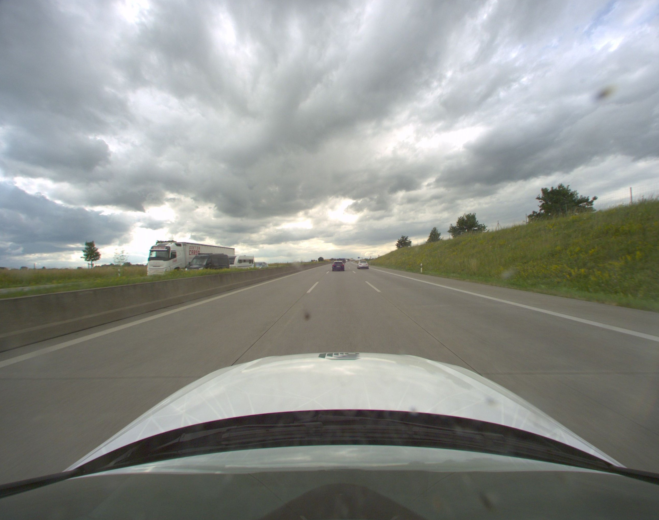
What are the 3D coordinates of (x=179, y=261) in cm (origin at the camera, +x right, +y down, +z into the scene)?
(-1702, 19, 2883)

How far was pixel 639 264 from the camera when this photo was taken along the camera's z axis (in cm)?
1115

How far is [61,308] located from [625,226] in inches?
999

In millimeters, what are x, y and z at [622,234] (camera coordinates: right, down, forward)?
(17493, -1508, 14455)

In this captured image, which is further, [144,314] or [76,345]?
[144,314]

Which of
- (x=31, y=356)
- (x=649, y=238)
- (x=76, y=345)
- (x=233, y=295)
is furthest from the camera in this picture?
(x=649, y=238)

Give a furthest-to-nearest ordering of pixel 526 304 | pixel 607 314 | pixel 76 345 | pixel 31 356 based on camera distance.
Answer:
1. pixel 526 304
2. pixel 607 314
3. pixel 76 345
4. pixel 31 356

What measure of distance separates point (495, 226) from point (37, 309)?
40534 millimetres

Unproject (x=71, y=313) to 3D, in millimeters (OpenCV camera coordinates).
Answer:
(-5792, 1193, 5785)

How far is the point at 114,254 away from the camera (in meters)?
8.44

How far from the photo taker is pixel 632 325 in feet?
17.5

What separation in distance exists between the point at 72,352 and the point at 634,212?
91.1 ft

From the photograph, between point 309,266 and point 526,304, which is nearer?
point 526,304

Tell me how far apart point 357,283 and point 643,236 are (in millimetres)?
15978

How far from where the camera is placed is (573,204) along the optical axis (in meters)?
27.5

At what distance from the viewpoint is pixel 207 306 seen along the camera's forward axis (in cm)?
865

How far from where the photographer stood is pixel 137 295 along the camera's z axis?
7.69 meters

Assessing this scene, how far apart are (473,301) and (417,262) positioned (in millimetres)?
35862

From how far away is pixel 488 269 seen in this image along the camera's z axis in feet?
68.8

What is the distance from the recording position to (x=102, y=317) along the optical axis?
642cm

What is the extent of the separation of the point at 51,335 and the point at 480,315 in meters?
9.85

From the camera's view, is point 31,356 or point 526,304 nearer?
point 31,356

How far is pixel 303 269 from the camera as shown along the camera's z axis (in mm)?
41137
